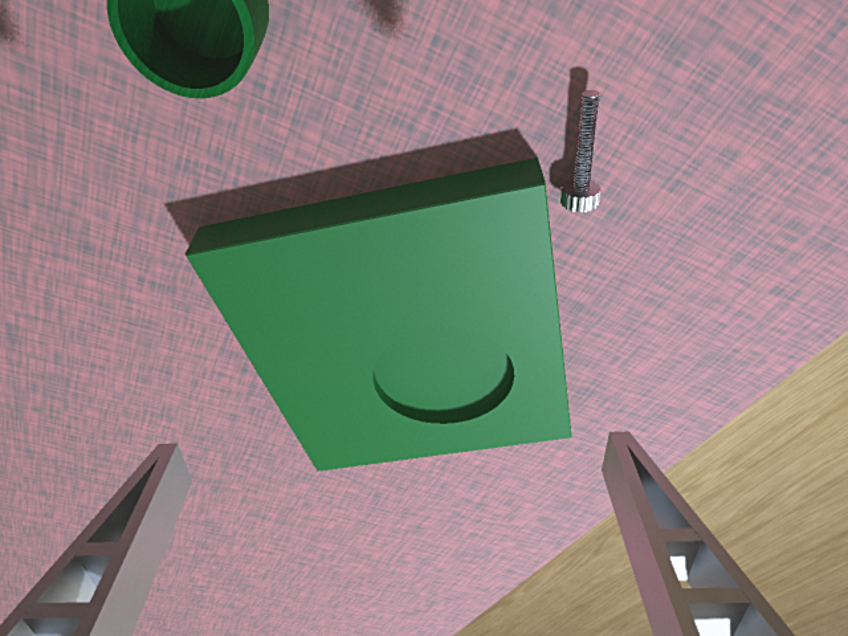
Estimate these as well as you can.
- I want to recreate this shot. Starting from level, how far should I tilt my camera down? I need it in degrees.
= 48
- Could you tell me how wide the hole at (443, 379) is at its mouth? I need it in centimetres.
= 5
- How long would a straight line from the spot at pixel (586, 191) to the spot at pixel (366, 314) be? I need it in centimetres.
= 8
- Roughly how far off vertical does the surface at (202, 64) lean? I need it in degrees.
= 4
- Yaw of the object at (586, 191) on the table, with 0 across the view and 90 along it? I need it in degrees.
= 85
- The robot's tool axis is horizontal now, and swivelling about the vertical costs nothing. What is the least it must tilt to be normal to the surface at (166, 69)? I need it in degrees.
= 1
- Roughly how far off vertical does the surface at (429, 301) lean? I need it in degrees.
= 90
